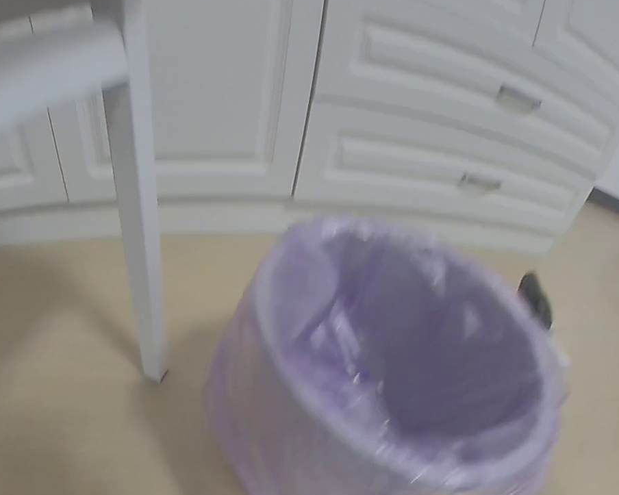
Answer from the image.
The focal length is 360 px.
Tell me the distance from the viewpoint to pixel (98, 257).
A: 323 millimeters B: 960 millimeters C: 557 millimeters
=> C
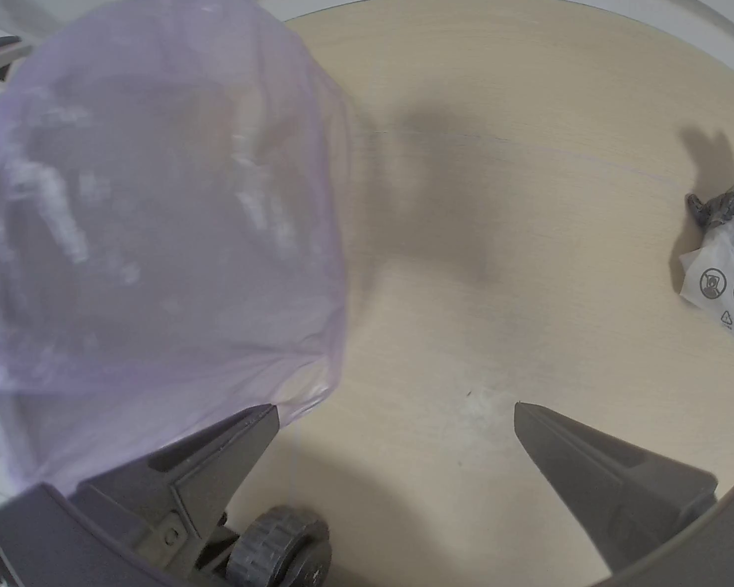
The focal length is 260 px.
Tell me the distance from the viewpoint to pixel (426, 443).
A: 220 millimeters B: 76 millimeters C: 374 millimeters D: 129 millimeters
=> A
